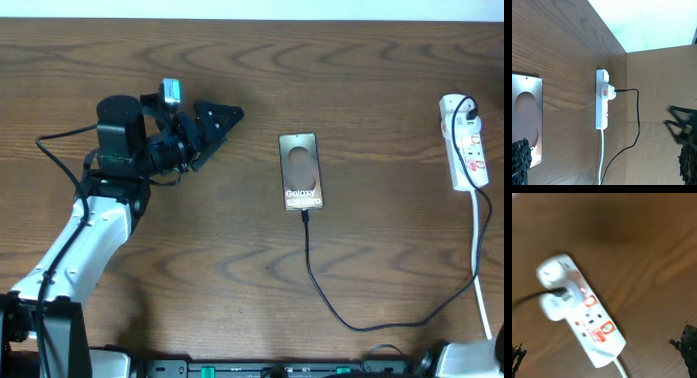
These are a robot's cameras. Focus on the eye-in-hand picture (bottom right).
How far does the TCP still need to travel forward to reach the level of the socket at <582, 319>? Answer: 163 millimeters more.
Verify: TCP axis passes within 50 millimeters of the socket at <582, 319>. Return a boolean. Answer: false
